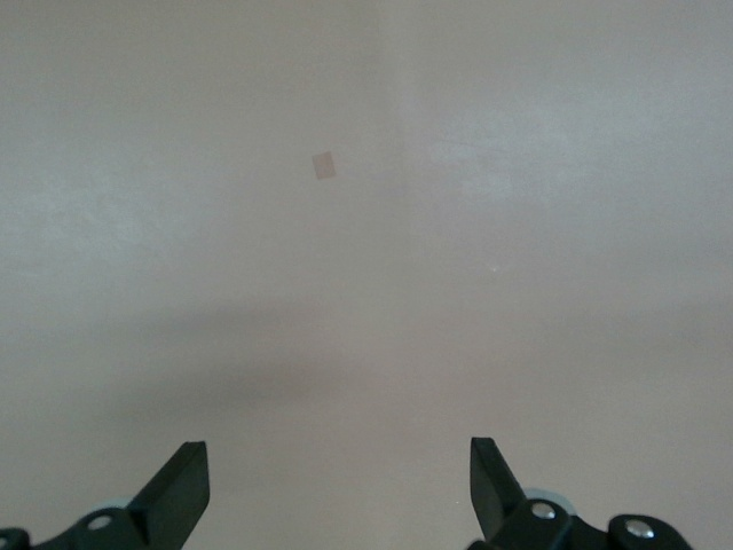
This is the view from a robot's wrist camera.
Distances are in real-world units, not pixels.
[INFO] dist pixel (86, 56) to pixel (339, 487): 620 mm
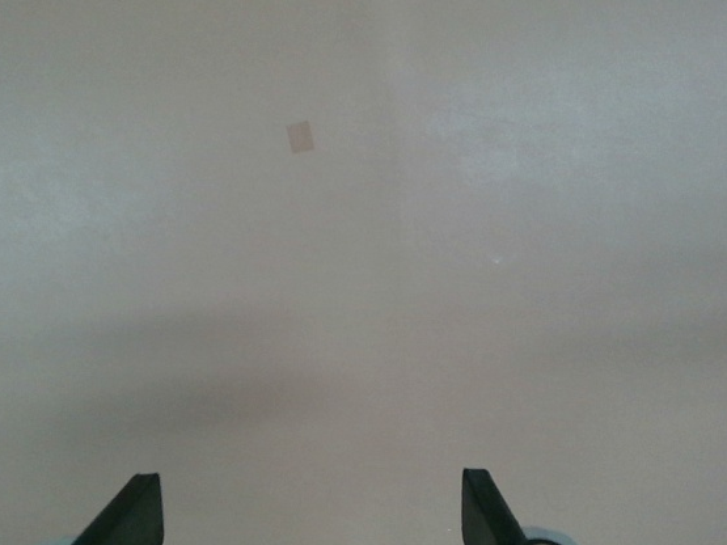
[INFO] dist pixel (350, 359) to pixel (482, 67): 337 mm
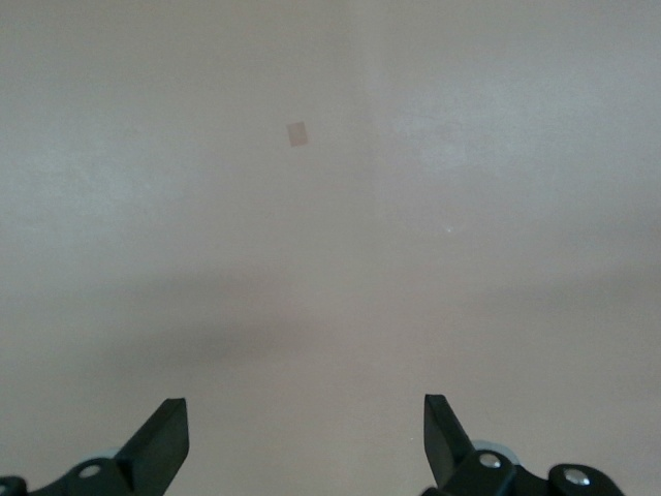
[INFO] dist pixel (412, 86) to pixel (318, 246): 248 mm
